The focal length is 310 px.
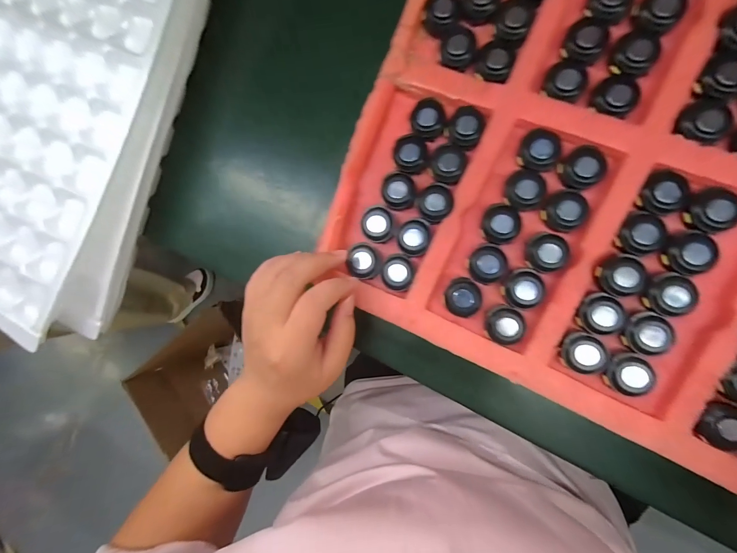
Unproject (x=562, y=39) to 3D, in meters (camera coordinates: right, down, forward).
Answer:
(0.145, -0.178, 0.234)

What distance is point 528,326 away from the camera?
0.238 metres

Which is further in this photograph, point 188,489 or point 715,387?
point 188,489

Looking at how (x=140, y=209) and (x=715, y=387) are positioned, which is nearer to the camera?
(x=715, y=387)

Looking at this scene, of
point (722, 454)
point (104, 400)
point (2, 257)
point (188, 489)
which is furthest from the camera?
point (104, 400)

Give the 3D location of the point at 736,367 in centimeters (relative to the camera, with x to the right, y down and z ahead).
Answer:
(24.9, 6.2, 21.0)

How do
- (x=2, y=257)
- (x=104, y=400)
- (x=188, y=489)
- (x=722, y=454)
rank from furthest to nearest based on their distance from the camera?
(x=104, y=400) → (x=2, y=257) → (x=188, y=489) → (x=722, y=454)

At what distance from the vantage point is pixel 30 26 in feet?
0.982

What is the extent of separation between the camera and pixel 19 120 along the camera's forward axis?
0.297 metres

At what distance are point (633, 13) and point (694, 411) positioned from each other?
0.283 metres

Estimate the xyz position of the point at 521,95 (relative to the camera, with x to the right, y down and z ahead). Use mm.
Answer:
(115, -136, 234)

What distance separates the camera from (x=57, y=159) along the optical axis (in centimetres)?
29.3

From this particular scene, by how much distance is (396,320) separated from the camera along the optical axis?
0.830 ft

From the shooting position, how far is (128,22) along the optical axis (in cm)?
27.8

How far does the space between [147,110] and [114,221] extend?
0.353ft

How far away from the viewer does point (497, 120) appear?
0.238 metres

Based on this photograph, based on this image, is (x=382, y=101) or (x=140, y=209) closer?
(x=382, y=101)

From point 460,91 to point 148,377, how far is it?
3.294 ft

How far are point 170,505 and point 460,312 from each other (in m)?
0.285

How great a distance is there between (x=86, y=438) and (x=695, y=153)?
2000mm

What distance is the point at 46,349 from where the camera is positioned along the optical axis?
132.3 centimetres

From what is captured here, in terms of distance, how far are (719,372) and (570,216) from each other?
141 mm

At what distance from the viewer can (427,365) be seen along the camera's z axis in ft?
0.910
